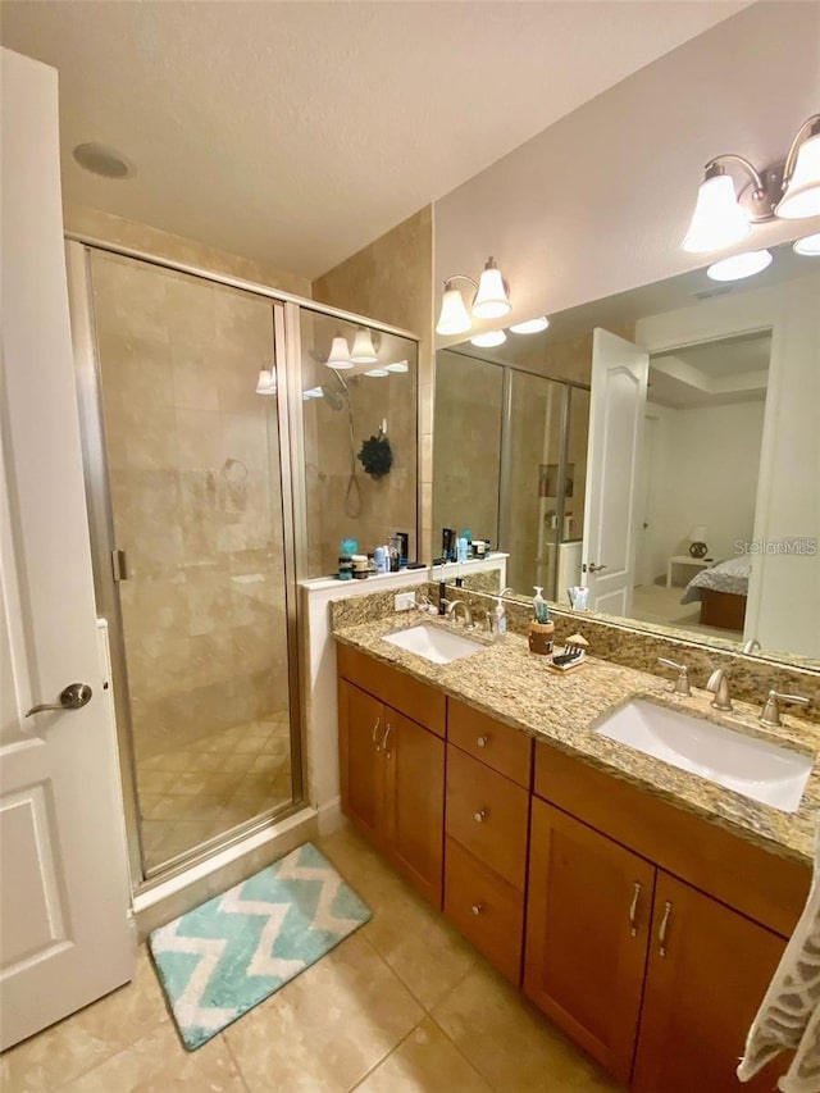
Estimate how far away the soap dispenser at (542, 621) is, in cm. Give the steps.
Endpoints: (542, 589), (538, 655)
Real size ~ 23.0 cm
Apparent size = sqrt((542 - 538)**2 + (655 - 589)**2) = 66 px
Focal length ~ 450 px
Depth = focal length * real size / apparent size = 450 * 23.0 / 66 = 156.8 cm
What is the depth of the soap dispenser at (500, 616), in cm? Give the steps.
Endpoints: (499, 597), (499, 636)
Real size ~ 15.4 cm
Apparent size = 636 - 597 = 39 px
Depth = focal length * real size / apparent size = 450 * 15.4 / 39 = 177.7 cm
